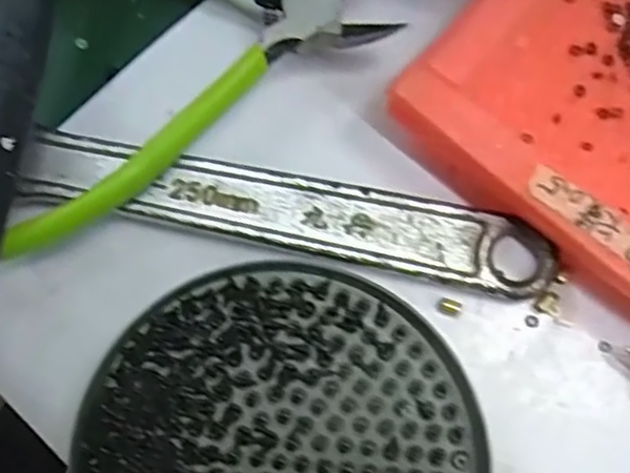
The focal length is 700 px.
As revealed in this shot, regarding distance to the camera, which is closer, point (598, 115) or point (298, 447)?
point (298, 447)

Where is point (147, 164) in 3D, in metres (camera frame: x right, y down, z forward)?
(-0.051, -0.022, 0.211)

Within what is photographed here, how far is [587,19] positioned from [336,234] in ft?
0.348

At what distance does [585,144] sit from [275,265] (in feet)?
0.334

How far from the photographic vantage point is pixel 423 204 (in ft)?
0.728

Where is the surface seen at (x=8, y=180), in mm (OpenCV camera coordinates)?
(-90, -16, 202)

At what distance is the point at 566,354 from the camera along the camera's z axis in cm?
22.2

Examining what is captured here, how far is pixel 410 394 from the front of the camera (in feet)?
0.672

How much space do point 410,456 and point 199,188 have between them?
10.2 centimetres

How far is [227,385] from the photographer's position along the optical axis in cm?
20.3

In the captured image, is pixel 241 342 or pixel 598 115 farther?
pixel 598 115

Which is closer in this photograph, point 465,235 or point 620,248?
point 620,248

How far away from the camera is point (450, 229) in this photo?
22.3 centimetres

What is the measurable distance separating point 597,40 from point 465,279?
0.088 m

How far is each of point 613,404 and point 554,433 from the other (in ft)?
0.066

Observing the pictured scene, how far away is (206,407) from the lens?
0.655 feet

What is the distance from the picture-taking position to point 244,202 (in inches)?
8.64

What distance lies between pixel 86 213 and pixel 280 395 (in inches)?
3.09

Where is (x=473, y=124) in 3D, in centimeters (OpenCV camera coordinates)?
(4.5, -3.2, 20.6)

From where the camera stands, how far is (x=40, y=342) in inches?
8.42

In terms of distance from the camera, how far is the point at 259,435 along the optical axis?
0.199 metres
